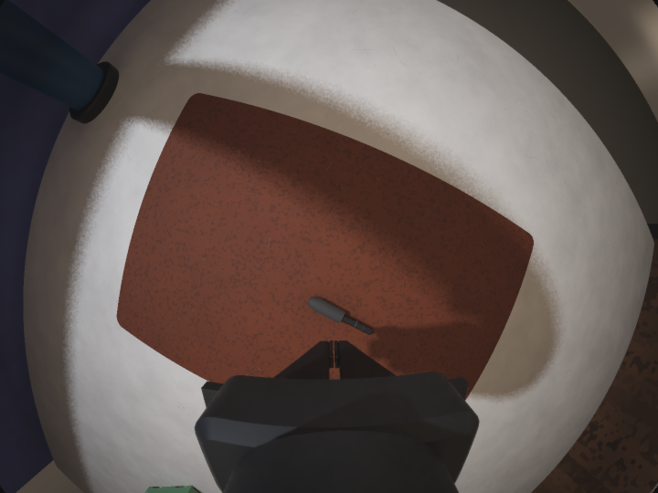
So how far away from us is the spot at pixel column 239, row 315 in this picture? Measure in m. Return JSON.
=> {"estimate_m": 0.209}
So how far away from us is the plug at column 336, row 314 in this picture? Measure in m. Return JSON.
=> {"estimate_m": 0.199}
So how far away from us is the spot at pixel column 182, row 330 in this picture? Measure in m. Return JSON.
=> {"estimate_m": 0.208}
